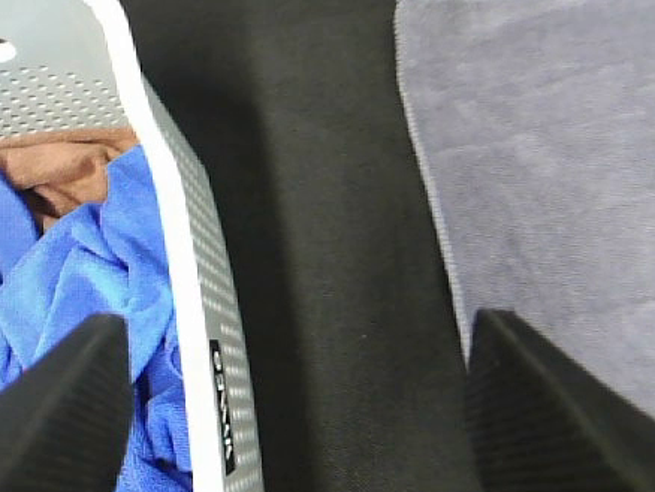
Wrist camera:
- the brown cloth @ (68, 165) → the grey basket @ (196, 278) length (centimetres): 17.5
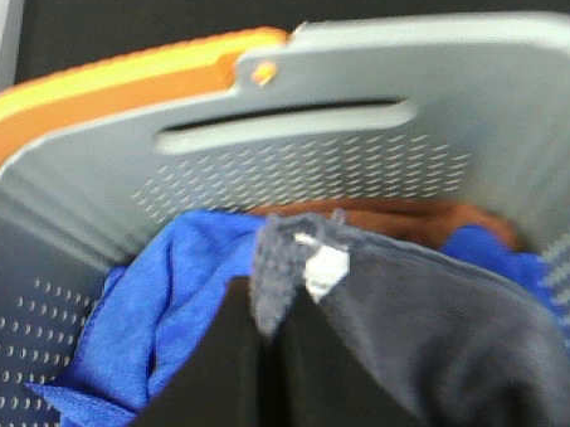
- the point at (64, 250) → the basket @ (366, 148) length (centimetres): 15.9
